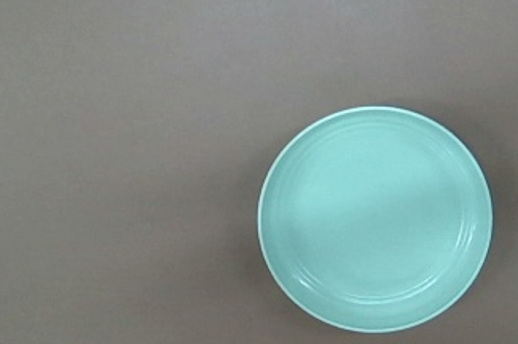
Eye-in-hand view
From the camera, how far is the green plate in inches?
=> 21.4 in
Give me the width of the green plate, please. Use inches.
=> 7.8 in
